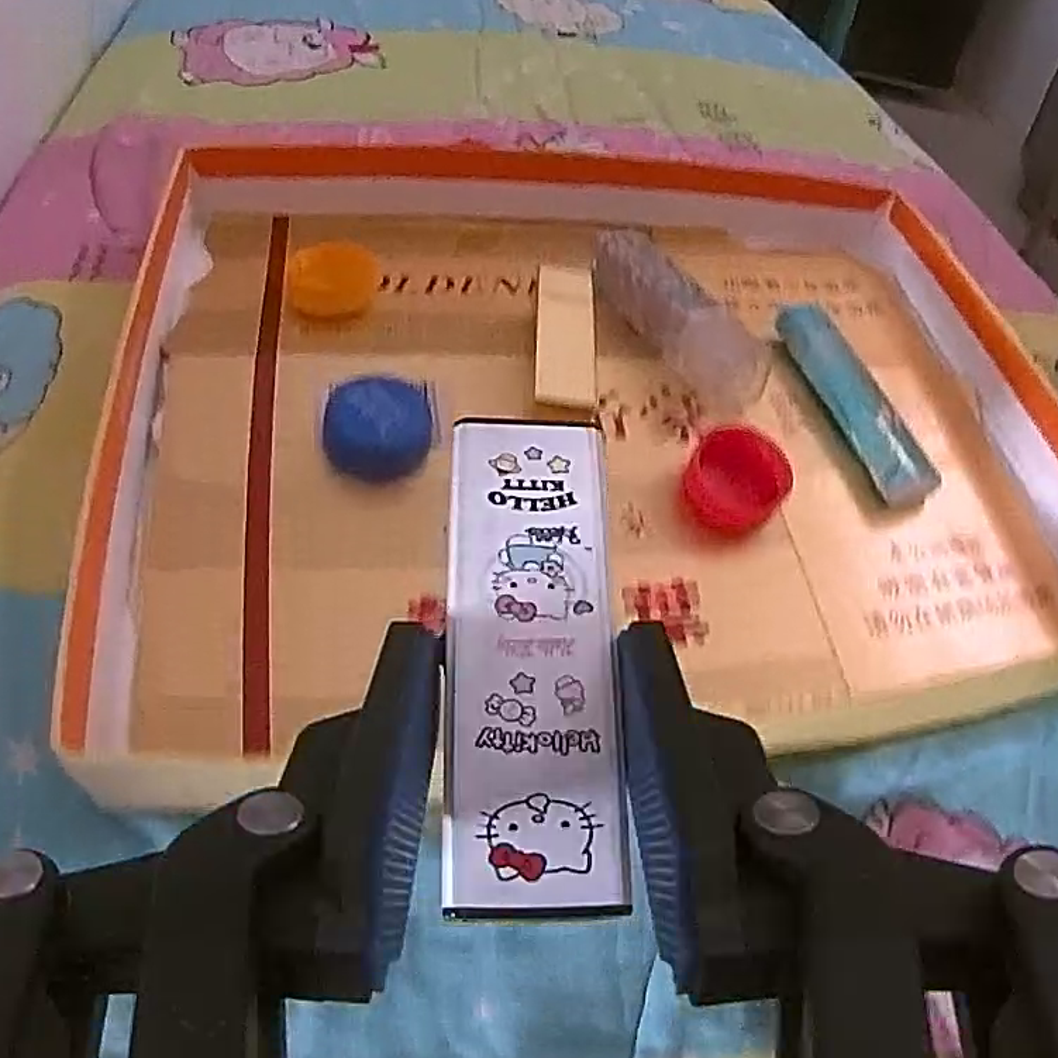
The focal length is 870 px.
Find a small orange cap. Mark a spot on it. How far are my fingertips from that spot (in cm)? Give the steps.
Where the fingertips would meet: at (528, 647), depth: about 13.1 cm
Small orange cap: at (331, 279), depth: about 27.5 cm
Ahead = object depth - fingertip depth = 27.5 - 13.1 = 14.4 cm
Right of the fingertips: about -6.4 cm
Down from the fingertips: about -8.1 cm
Straight-line distance = sqrt(ahead^2 + right^2 + down^2) = sqrt(14.4^2 + (-6.4)^2 + (-8.1)^2) = 17.7 cm
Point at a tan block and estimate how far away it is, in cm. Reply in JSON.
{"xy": [567, 343], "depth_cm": 25.5}
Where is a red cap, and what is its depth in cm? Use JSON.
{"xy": [736, 479], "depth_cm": 25.0}
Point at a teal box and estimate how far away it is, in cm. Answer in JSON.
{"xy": [855, 402], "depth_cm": 27.3}
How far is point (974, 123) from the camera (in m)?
2.044
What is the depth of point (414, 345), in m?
0.270
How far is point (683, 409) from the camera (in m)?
0.270
